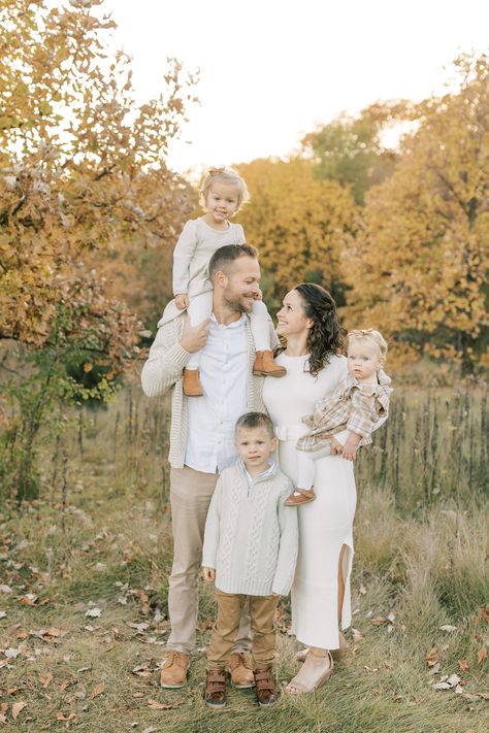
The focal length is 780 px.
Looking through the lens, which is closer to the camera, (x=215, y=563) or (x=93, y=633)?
(x=215, y=563)

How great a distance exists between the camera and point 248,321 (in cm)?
370

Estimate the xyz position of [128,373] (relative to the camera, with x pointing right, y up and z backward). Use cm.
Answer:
(-93, -6, -627)

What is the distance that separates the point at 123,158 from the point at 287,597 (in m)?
3.07

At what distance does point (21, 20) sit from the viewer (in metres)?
4.99

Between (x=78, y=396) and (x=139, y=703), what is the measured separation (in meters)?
7.78

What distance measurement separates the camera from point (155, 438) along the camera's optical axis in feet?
25.8

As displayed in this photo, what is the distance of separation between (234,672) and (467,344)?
1208 centimetres

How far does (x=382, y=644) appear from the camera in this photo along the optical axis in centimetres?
429

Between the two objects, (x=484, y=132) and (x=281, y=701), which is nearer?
(x=281, y=701)

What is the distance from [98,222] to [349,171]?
19.3m

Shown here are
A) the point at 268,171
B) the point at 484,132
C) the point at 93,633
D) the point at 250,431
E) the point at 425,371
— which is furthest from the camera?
the point at 268,171

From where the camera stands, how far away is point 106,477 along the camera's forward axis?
24.8 ft

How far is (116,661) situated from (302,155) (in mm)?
24903

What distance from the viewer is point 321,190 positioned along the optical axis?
20.6 m

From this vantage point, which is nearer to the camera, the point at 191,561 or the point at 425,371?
the point at 191,561

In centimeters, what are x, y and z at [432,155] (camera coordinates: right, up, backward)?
(301, 338, -1250)

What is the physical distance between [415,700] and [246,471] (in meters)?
1.42

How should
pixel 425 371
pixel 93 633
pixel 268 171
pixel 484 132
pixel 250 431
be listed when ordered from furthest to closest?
pixel 268 171
pixel 425 371
pixel 484 132
pixel 93 633
pixel 250 431

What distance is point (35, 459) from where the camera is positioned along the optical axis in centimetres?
667

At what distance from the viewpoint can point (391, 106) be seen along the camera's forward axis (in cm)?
2936

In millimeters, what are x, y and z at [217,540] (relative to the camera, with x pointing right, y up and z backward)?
(-123, -785, -3525)

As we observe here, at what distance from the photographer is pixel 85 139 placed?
5.20 m
